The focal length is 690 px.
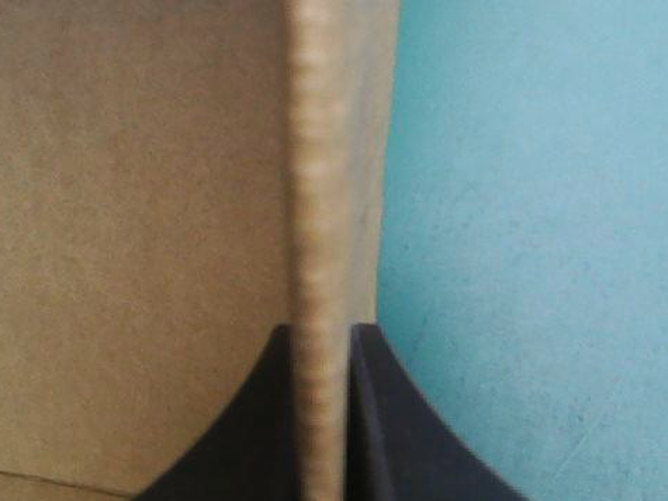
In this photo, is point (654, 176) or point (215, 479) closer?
point (215, 479)

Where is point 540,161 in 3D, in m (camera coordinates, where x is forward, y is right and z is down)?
(0.366, 0.109, -0.047)

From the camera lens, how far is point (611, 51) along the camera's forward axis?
0.379 metres

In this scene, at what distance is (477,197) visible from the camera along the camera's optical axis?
36.6 cm

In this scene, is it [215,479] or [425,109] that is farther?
[425,109]

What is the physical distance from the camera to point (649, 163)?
13.99 inches

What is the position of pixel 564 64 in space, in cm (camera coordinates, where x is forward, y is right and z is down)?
(38.1, 12.7, -10.3)

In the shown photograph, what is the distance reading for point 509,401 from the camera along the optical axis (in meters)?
0.333

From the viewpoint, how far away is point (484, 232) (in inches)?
14.16

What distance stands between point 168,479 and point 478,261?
295mm

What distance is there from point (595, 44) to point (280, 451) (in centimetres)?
36.3

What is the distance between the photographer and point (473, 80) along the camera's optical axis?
0.388 metres

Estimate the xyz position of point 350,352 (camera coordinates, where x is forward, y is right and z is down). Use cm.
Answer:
(10.6, 0.3, 1.5)

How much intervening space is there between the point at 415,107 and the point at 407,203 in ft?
0.192

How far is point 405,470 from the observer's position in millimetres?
78

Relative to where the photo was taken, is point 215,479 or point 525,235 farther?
point 525,235

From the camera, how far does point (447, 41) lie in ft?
1.311

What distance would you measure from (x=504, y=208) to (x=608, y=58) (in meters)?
0.105

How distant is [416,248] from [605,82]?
13.7 cm

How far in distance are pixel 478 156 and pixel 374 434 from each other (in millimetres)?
305

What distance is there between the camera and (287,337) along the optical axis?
0.114 metres
